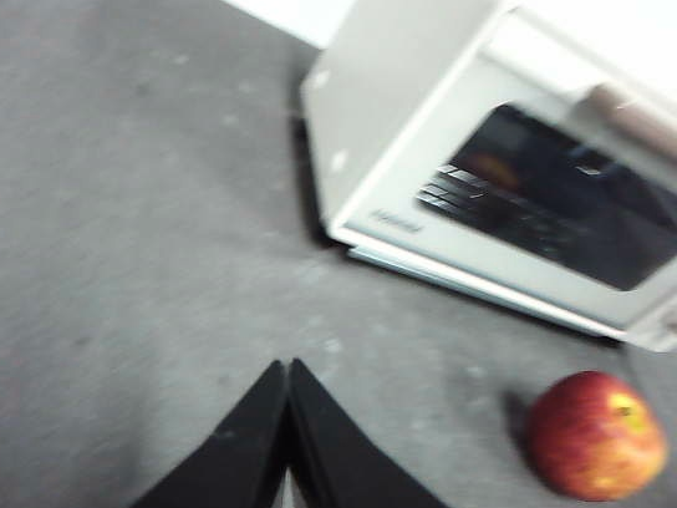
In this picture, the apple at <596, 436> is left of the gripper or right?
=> right
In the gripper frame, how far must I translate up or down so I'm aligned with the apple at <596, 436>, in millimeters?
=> 158 mm down
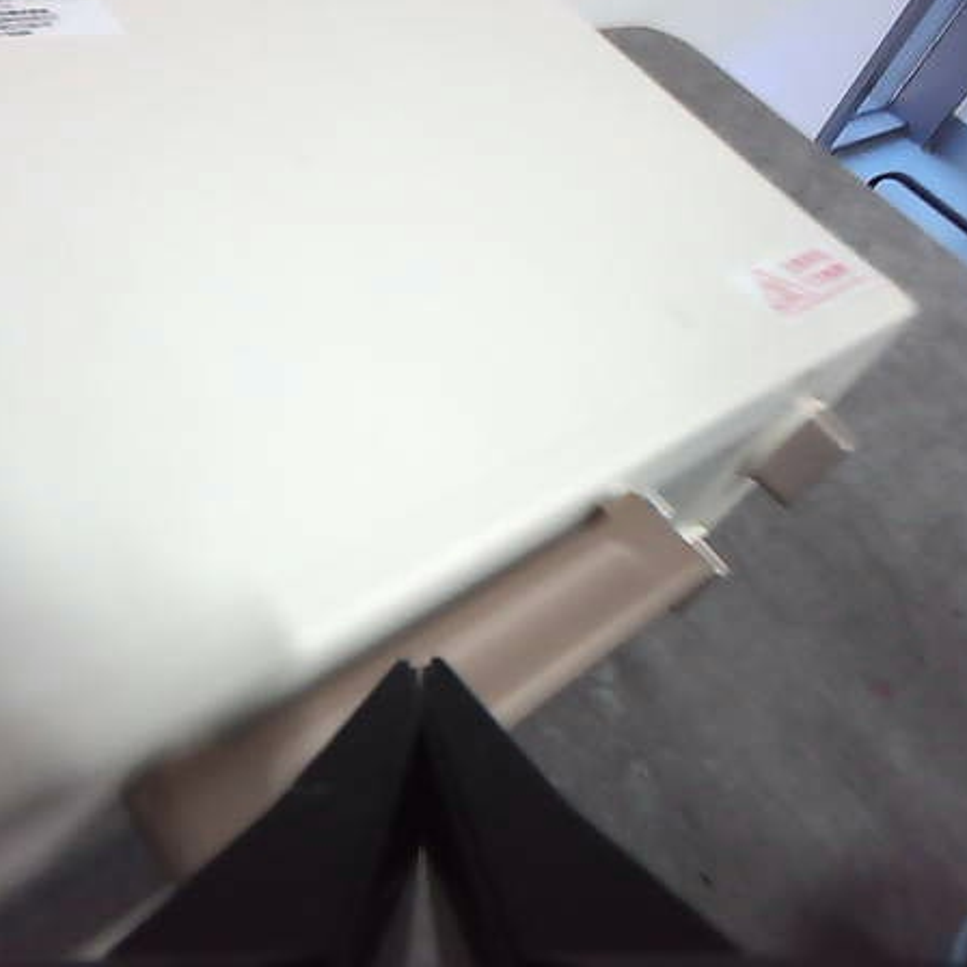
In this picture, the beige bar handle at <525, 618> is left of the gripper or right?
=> right
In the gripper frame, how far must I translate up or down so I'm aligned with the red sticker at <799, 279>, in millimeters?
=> 16 mm up
